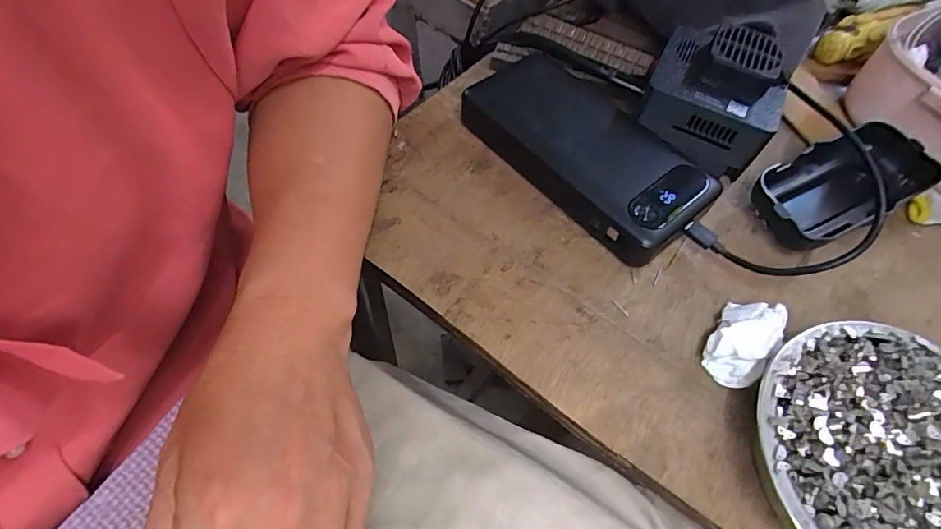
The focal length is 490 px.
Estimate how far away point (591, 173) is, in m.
0.282
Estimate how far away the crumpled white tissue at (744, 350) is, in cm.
24.0
